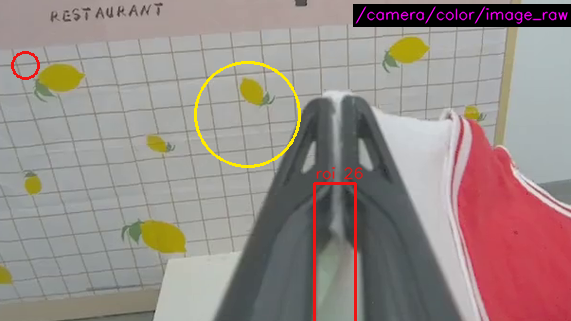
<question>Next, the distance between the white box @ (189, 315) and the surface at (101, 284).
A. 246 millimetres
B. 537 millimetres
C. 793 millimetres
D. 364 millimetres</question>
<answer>A</answer>
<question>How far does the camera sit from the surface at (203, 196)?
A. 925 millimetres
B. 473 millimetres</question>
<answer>A</answer>
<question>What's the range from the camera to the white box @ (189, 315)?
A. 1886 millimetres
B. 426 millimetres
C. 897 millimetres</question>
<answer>C</answer>
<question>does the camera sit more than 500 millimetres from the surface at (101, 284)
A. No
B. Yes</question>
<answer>B</answer>
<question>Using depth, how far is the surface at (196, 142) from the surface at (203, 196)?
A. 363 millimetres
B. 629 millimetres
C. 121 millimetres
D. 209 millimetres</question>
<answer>C</answer>
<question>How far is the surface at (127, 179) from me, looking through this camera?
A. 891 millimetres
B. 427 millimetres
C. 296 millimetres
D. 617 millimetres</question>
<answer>A</answer>
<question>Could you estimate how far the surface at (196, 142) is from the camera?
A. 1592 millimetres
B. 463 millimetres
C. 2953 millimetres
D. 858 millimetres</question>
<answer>D</answer>
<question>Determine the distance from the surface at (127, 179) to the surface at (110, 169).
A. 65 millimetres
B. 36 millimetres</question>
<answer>B</answer>
